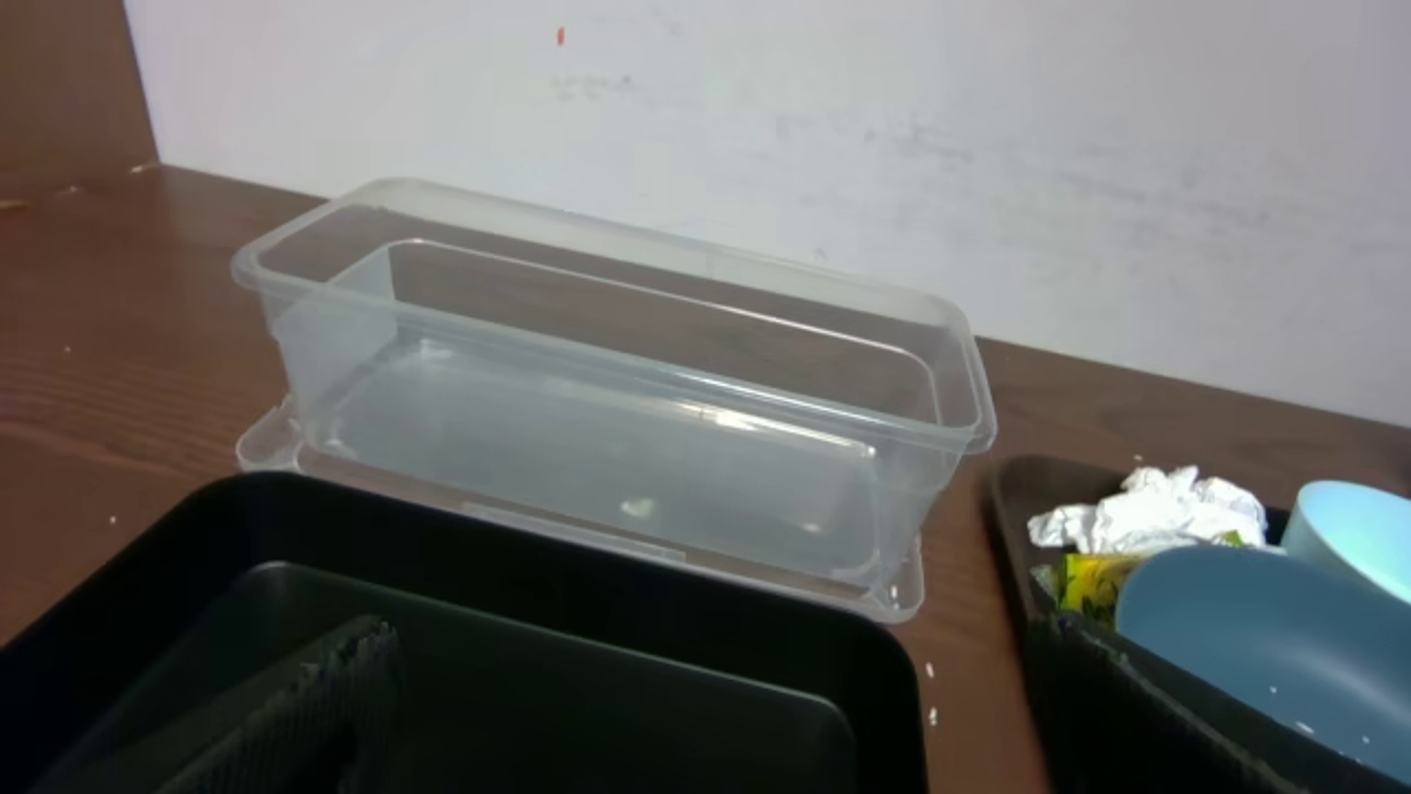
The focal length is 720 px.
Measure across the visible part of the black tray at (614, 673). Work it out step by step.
Real size ≈ 26.9 cm
Edge pixels: (25, 632), (887, 635)
Size in the image = √((887 − 25)² + (635 − 632)²) = 862 px
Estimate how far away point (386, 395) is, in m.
0.325
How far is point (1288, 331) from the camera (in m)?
0.584
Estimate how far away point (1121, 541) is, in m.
0.361
